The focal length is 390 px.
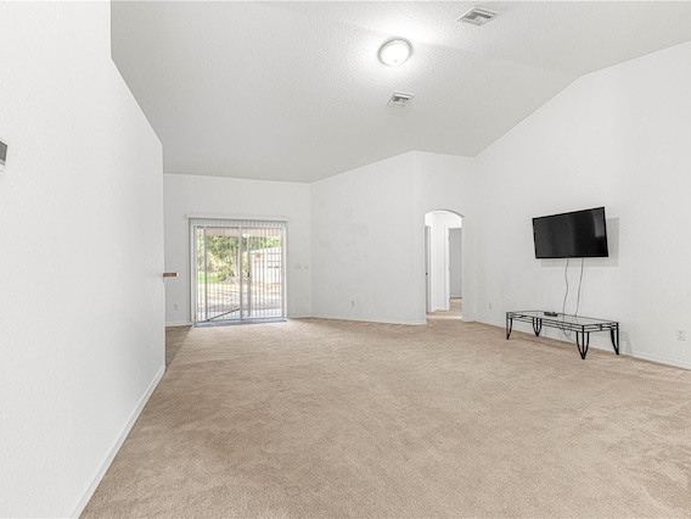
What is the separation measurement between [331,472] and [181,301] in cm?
609

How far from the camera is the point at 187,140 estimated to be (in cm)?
597

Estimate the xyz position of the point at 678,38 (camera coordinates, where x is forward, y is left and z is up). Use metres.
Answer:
(4.02, -3.43, 2.27)

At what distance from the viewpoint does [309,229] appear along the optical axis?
826cm

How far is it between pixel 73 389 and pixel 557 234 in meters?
5.49

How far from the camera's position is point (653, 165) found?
4.32 meters

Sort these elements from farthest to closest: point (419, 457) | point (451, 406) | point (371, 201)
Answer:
point (371, 201) → point (451, 406) → point (419, 457)

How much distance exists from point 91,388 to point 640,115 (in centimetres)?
571

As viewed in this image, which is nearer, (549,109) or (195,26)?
(195,26)

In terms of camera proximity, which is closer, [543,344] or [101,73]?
[101,73]

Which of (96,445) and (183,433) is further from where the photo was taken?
(183,433)

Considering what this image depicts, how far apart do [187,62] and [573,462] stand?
4831 millimetres

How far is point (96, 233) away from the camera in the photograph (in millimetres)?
2050

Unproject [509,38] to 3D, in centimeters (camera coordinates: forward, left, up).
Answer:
(421, -176, 237)

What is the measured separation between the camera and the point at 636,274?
4.52m

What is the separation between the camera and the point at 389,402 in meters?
3.10

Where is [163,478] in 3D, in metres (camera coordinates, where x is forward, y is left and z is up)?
(2.03, 0.94, -1.12)

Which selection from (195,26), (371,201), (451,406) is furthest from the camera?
(371,201)

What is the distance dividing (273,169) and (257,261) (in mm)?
1880

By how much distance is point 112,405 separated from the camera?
226 centimetres

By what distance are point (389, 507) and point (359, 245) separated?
577 cm

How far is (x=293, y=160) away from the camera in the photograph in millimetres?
6995

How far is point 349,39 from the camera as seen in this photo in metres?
4.16
